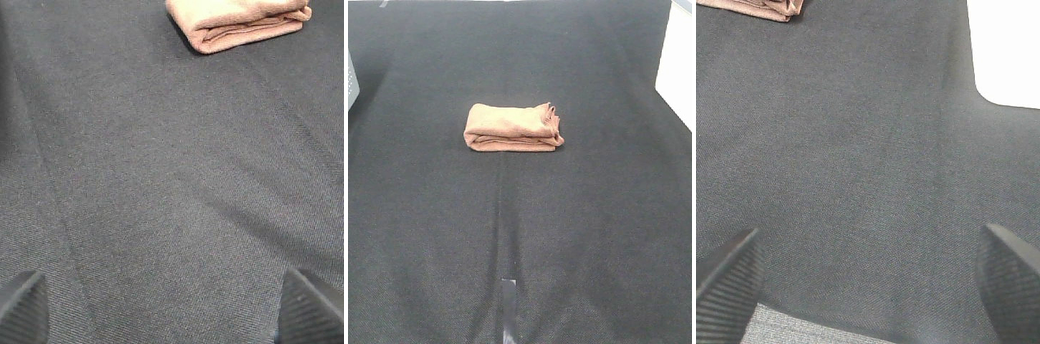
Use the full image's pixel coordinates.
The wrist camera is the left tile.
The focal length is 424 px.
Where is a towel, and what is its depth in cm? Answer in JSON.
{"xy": [238, 21], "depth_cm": 51.9}
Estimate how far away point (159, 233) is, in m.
0.395
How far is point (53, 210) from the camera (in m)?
0.412
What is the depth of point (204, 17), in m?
0.503
